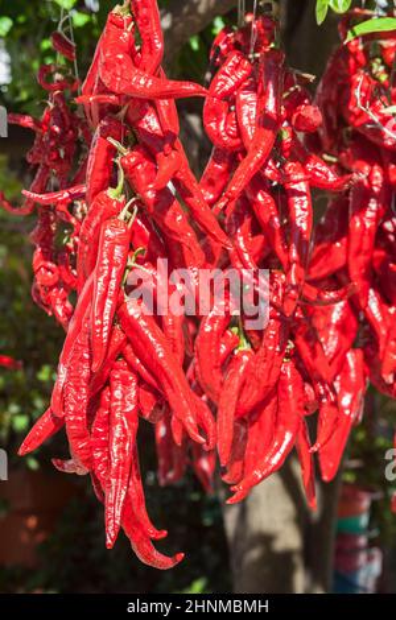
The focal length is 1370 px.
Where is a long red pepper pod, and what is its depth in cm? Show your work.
Pixel: (120, 445)
Endpoints: (110, 548), (126, 363)
Size in pixels = √((126 − 110)² + (548 − 363)²) = 186 px
Actual size ≈ 14.0 cm
Depth = focal length × actual size / size in pixels = 1370 × 14.0 / 186 = 103.1 cm
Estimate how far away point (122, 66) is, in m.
0.98
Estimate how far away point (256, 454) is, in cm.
114.5
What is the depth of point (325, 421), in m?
1.18
